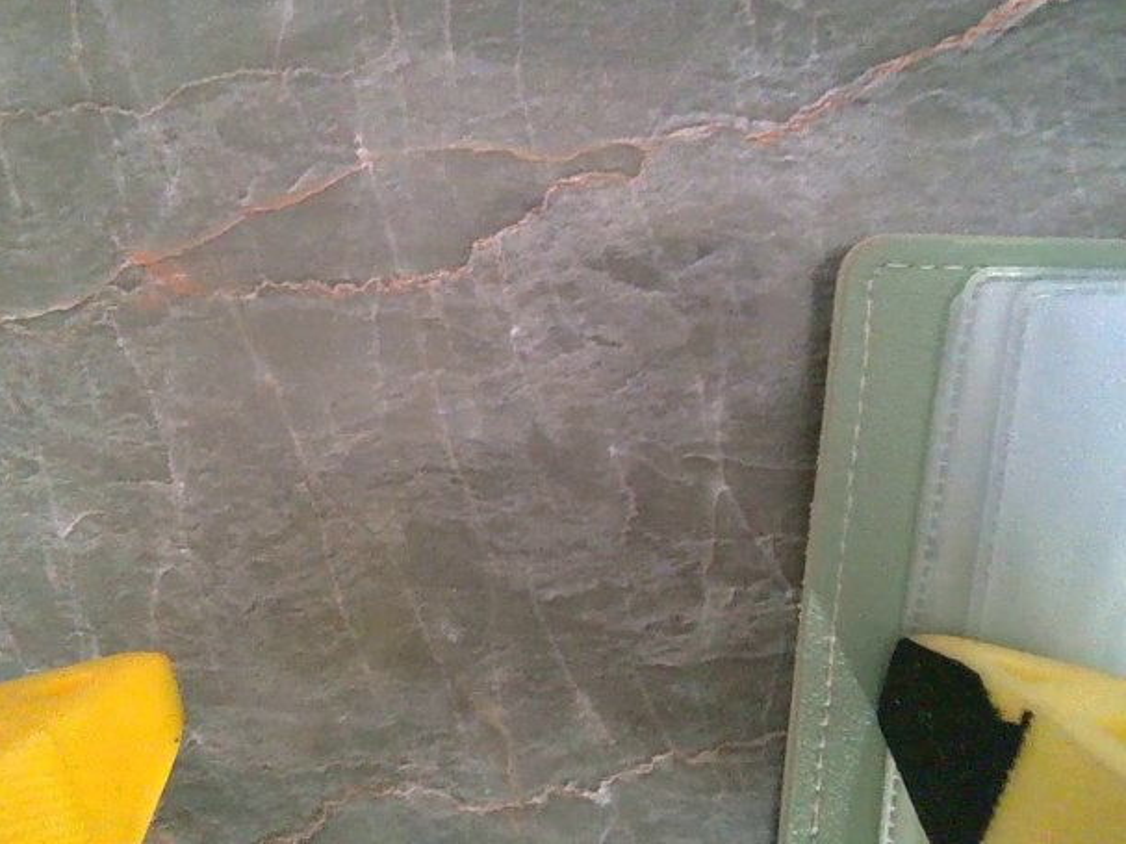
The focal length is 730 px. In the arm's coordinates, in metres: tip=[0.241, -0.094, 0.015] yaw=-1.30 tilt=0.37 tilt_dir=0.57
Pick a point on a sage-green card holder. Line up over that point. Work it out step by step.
Sage-green card holder: at (971, 499)
Spot straight below the gripper: (540, 642)
Offset right in the image ≈ 0.054 m
Offset up in the image ≈ 0.022 m
Image right, in the arm's axes = (cos(yaw), sin(yaw)) = (cos(-1.30), sin(-1.30)) = (0.267, -0.964)
Image up, in the arm's axes = (-sin(yaw), cos(yaw)) = (0.964, 0.267)
Move = offset right * image right + offset up * image up = 0.054 * (0.267, -0.964) + 0.022 * (0.964, 0.267) = (0.036, -0.046) m
Target = tip + move = (0.241, -0.094) + (0.036, -0.046) = (0.277, -0.140) m
Distance to move = sqrt(0.036^2 + (-0.046)^2) = 0.058 m
Lined up to begin with (within 0.02 m)? 0.058 >= 0.02, so no
